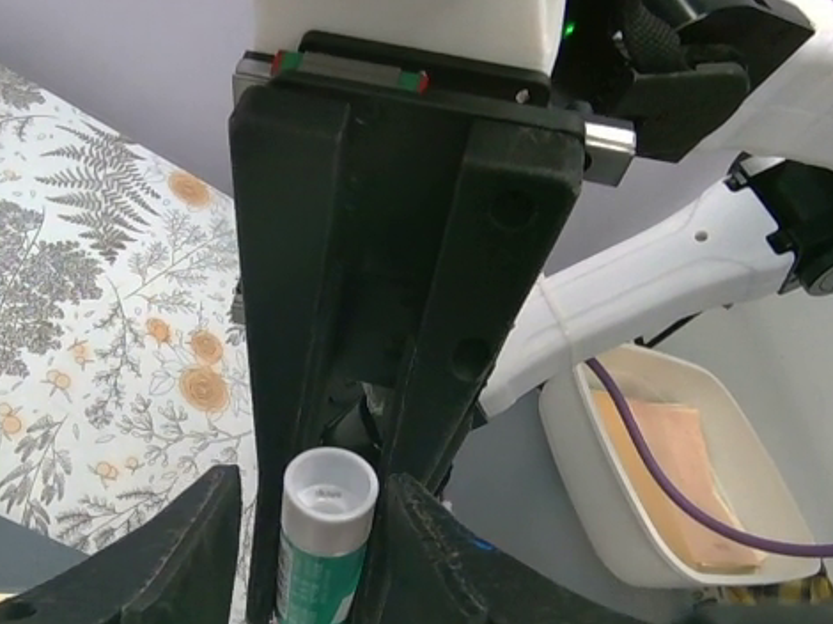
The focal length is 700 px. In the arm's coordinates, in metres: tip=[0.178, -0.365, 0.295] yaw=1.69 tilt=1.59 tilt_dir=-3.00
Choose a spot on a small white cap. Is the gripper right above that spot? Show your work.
Small white cap: at (328, 483)
Where the gripper would land: (311, 484)
Error right in the image ≈ 0.000 m
Error up in the image ≈ -0.004 m
Image right, in the arm's axes = (cos(yaw), sin(yaw)) = (cos(1.69), sin(1.69)) = (-0.119, 0.993)
Image up, in the arm's axes = (-sin(yaw), cos(yaw)) = (-0.993, -0.119)
Move = error right × image right + error up × image up = 0.000 × (-0.119, 0.993) + (-0.004) × (-0.993, -0.119) = (0.004, 0.000) m
New position = tip + move = (0.178, -0.365) + (0.004, 0.000) = (0.182, -0.365) m
Distance to move = √(0.004² + 0.000²) = 0.004 m
Lined up (within 0.02 m)? 0.004 < 0.02, so yes
